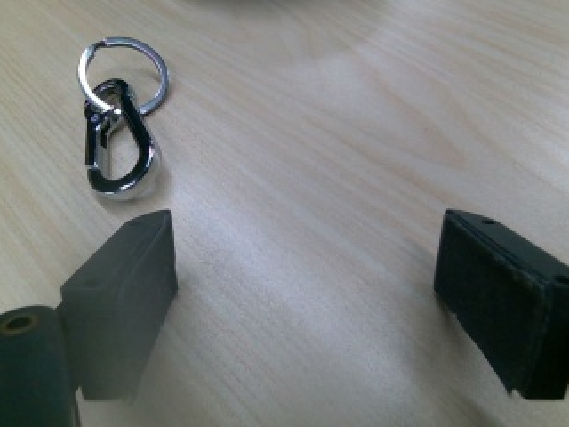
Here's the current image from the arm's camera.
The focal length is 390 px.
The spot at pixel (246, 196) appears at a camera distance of twelve centimetres.
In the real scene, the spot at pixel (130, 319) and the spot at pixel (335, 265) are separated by six centimetres, point to point.
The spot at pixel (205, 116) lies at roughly fourteen centimetres from the camera.
